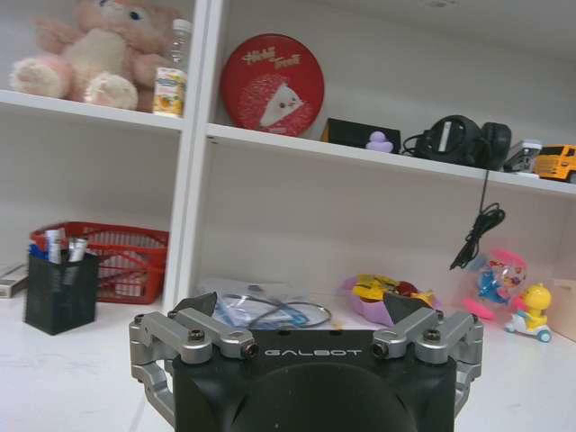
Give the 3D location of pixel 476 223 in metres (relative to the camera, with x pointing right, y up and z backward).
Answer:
(0.347, -0.008, -0.631)

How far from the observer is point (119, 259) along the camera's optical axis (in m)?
0.633

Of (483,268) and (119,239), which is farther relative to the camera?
(483,268)

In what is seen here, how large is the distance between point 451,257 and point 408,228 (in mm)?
152

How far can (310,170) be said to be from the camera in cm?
83.8

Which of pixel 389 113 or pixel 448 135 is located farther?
pixel 389 113

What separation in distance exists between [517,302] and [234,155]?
741 mm

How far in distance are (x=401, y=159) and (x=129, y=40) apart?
0.552m

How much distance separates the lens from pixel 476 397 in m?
0.515

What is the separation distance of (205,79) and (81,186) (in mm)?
418

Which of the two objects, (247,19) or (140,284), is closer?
(140,284)

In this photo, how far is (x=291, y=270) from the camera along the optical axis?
2.855ft

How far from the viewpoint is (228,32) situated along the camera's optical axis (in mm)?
754

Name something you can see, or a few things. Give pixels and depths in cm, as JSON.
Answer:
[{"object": "pen cup", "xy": [59, 290], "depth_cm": 52.1}]

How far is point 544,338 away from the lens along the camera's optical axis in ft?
2.530

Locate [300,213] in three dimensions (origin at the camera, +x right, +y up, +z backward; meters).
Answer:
(0.039, 0.013, -0.852)

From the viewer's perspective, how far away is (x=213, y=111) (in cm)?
65.4

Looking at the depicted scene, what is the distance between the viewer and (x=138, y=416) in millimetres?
382
